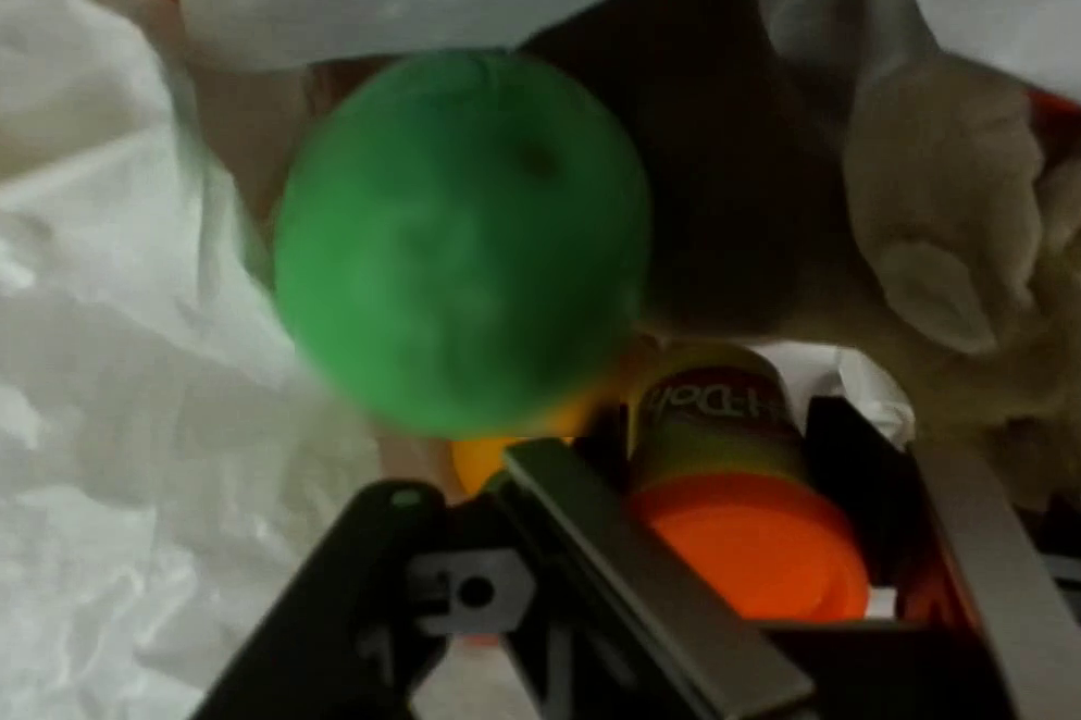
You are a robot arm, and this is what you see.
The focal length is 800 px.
Someone directly behind the camera, looking where it looks, wants to face the orange lid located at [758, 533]. Should they turn left or right?
A) right
B) left
Answer: A)
After mirroring the image left-to-right, would the orange lid sit to the right or left of the green ball?
A) left
B) right
Answer: A)
Does a band rising from the image's bottom edge touch the orange lid before it touches the green ball?
A) no
B) yes
Answer: B)
